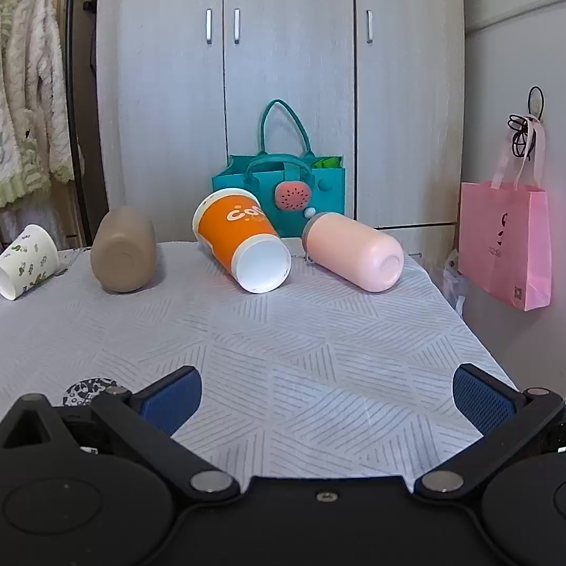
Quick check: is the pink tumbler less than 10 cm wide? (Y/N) Y.
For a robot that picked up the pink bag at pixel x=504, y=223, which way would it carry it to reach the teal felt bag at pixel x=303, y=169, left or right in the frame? Left.
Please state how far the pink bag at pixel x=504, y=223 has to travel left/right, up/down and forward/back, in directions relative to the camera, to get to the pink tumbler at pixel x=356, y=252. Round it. Left: 38 cm, down: 10 cm, back: 45 cm.
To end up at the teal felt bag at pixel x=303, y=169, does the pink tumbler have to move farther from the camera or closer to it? Farther.
